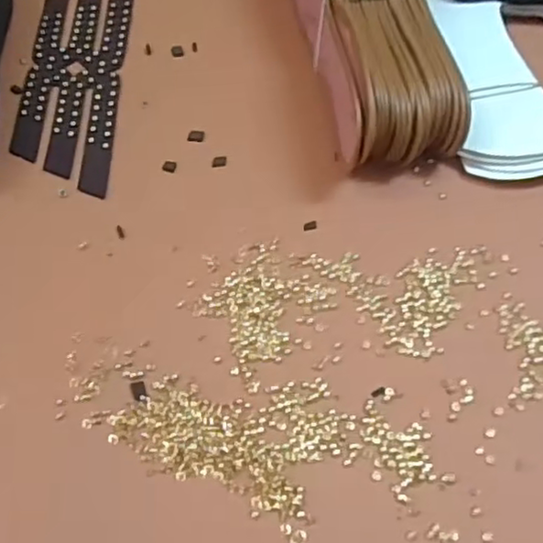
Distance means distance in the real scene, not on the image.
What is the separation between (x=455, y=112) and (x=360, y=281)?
12.4cm

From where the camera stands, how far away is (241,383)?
1.184ft

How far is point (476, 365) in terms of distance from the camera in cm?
39.0

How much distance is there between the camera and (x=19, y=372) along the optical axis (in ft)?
1.101

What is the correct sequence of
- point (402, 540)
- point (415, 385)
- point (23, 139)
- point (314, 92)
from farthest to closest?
point (314, 92)
point (23, 139)
point (415, 385)
point (402, 540)

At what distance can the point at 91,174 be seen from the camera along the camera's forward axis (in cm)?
41.6

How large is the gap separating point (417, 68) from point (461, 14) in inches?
4.87

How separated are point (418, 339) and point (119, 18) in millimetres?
323

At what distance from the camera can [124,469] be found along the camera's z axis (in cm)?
32.4

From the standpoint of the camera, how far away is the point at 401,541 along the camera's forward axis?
33.2 cm

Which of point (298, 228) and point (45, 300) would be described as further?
point (298, 228)

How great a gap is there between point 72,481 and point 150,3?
0.370 metres

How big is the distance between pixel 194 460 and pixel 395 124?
23.7 centimetres

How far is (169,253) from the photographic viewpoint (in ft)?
1.297

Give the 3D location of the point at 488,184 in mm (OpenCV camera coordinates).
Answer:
(140, -58, 462)

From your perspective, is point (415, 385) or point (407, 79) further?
point (407, 79)

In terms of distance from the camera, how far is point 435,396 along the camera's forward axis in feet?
1.238

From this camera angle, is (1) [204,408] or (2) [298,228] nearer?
(1) [204,408]

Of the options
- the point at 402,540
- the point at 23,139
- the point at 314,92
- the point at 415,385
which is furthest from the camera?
the point at 314,92

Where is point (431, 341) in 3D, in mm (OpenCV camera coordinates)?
(89, 40, 395)

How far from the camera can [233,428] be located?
1.134ft

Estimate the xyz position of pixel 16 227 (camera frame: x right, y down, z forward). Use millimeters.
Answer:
(-159, -27, 384)

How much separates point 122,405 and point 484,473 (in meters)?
0.192
